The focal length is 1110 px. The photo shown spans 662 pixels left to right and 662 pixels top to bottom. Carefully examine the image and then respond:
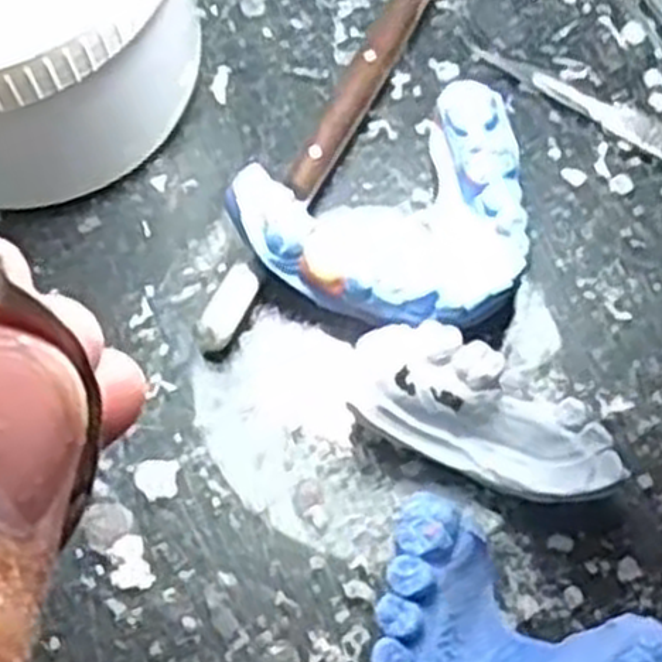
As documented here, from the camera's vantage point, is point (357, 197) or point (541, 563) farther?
point (357, 197)

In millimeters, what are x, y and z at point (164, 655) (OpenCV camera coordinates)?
(-36, 71, 241)

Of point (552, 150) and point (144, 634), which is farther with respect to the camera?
point (552, 150)

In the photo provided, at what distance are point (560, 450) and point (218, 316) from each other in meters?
0.087

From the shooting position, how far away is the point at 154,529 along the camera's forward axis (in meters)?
0.251

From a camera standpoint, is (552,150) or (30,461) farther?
(552,150)

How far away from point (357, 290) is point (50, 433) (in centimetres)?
14.8

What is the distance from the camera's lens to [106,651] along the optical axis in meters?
0.241

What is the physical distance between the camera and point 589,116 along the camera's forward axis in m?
0.285

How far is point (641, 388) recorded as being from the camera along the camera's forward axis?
259mm

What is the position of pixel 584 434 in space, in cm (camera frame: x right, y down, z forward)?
(5.5, 2.2, 23.5)

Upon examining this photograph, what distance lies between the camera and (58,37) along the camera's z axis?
0.761ft

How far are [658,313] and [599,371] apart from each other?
0.86 inches

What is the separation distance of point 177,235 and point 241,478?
0.065 metres

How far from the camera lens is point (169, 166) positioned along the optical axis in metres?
0.286

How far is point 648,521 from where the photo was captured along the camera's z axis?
0.247m

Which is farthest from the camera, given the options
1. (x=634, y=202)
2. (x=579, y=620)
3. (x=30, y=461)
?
(x=634, y=202)

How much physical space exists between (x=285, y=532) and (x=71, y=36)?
0.114 meters

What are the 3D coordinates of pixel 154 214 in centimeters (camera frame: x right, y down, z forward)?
(-4.4, -2.9, 28.3)

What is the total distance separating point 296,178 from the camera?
0.900ft

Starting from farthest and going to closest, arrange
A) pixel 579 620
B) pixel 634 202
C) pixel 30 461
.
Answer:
pixel 634 202
pixel 579 620
pixel 30 461

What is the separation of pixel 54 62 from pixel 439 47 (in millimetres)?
106

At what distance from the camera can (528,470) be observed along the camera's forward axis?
0.238 m
